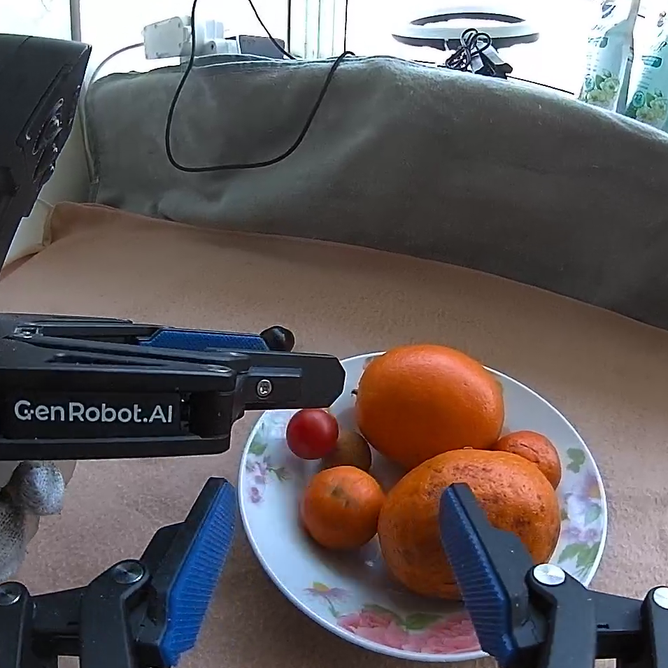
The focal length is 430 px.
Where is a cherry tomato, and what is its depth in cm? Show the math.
Pixel: (313, 428)
Opposite edges: (286, 434), (338, 434)
Size in pixels = 338 − 286 = 52 px
Physical size ≈ 2.4 cm
Depth = focal length × physical size ÷ size in pixels = 430 × 2.4 ÷ 52 = 19.8 cm
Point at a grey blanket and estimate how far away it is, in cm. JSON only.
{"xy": [542, 188], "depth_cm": 29.9}
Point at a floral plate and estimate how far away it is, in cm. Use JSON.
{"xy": [348, 592], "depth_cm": 16.0}
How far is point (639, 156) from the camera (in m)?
0.247
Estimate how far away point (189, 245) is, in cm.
43.3
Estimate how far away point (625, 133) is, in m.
0.242
